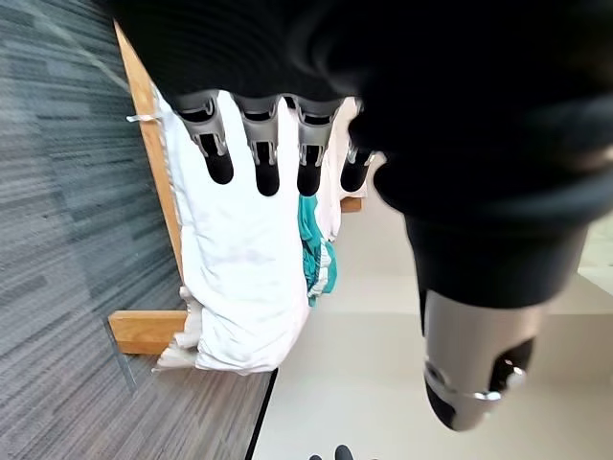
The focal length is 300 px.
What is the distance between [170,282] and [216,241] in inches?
17.95

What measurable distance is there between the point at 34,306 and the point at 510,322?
2.772ft

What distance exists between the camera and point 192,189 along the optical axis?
0.614 metres

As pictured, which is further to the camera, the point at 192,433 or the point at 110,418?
the point at 192,433

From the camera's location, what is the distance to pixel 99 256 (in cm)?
76.5

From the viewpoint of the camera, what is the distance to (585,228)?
0.064 m

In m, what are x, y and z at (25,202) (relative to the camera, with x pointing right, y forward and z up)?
(-0.585, 0.617, 0.092)

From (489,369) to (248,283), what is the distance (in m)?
0.633

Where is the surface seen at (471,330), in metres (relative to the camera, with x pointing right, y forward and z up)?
(0.042, 0.081, -0.022)

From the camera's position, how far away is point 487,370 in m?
0.088

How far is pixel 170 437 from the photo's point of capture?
39.57 inches

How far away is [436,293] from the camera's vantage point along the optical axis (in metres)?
0.082

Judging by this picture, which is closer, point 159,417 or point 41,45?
point 41,45

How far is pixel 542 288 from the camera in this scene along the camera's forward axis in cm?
7.0

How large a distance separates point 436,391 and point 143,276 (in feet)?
3.144

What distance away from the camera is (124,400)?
2.734ft
